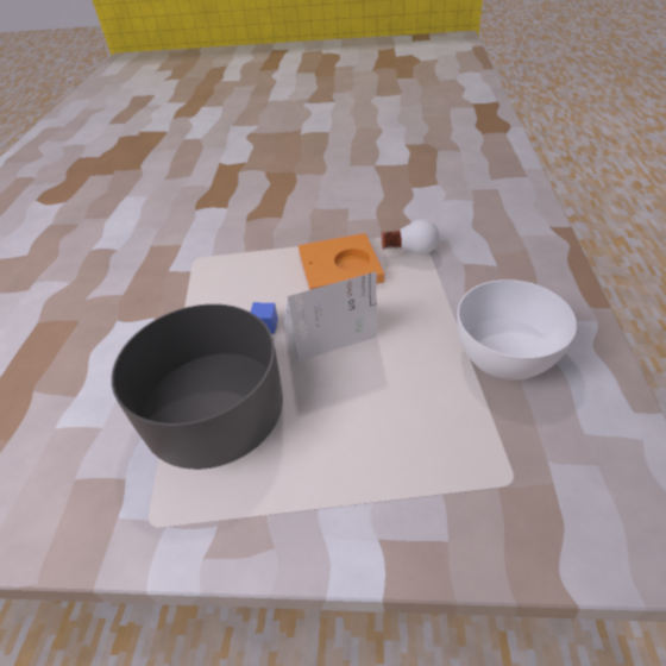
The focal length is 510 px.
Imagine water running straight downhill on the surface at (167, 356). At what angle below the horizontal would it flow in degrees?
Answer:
88
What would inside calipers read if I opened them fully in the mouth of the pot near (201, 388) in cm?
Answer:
15.5
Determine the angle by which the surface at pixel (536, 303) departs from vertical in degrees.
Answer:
13
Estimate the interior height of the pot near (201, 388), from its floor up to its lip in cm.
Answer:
7.6
